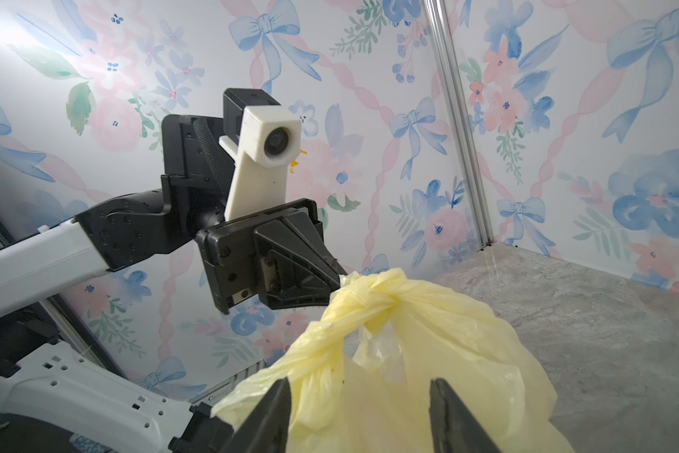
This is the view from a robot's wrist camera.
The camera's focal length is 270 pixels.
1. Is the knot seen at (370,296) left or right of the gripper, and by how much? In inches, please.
0.1 in to the right
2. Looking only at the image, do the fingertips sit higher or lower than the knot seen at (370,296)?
lower
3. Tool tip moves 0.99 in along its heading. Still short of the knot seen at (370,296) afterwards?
yes
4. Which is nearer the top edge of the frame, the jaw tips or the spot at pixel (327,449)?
the jaw tips
